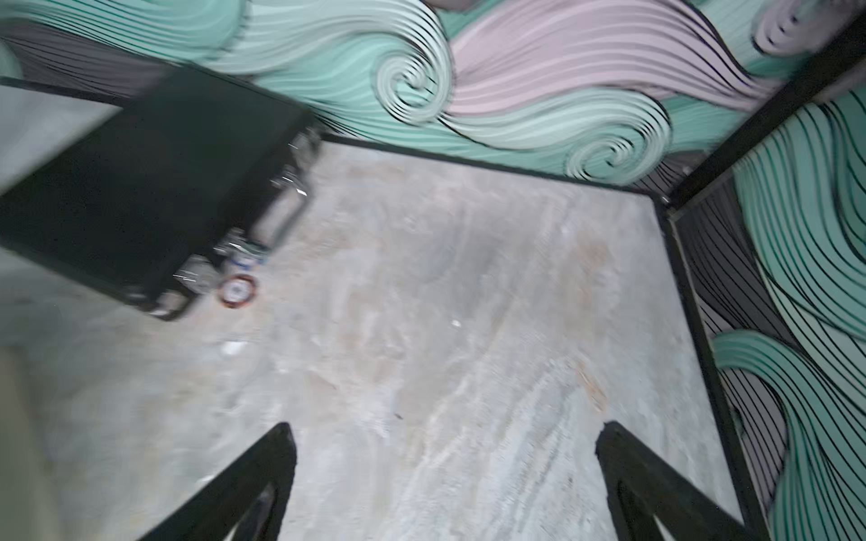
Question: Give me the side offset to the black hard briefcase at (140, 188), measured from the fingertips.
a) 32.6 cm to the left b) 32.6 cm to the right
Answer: a

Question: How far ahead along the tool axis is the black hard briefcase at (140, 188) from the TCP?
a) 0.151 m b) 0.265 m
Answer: b

